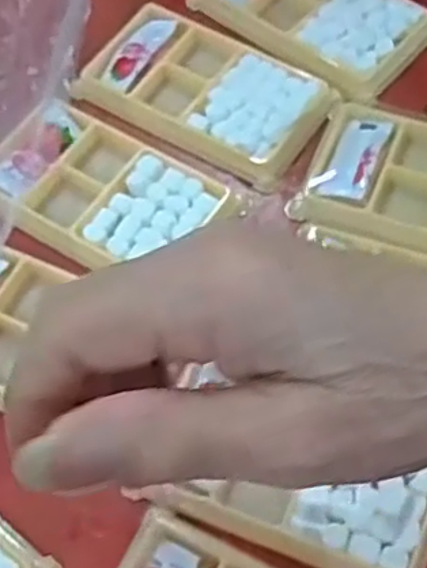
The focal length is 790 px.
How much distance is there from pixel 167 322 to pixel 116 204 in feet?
0.862

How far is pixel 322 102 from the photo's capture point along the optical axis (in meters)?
0.454

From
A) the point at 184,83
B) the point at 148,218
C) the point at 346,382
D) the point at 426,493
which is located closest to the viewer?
the point at 346,382

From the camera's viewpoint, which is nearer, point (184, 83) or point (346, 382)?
point (346, 382)

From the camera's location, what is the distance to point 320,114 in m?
0.453

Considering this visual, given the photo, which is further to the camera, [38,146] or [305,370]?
[38,146]

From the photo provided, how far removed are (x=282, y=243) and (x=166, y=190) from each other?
10.01 inches

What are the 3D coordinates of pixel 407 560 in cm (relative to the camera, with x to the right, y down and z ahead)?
(8.1, 11.6, 32.1)

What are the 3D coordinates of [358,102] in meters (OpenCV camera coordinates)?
(0.082, -0.102, 0.456)

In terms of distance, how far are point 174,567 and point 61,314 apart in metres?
0.186

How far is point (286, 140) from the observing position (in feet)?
1.442

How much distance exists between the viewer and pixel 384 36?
467mm

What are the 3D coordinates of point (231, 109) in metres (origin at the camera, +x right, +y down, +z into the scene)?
(0.011, -0.097, 0.452)

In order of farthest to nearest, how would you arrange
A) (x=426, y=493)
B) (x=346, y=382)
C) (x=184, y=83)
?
(x=184, y=83) → (x=426, y=493) → (x=346, y=382)

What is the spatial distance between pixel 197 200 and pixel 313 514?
6.97 inches

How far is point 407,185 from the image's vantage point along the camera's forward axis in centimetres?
42.0

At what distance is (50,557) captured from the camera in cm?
34.1

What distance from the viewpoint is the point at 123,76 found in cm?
47.6

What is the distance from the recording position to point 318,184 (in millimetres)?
422

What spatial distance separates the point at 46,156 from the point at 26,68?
0.076 m

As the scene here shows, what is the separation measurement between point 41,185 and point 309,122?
150 millimetres

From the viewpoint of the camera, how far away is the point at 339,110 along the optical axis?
44.9 centimetres

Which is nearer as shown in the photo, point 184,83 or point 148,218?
point 148,218
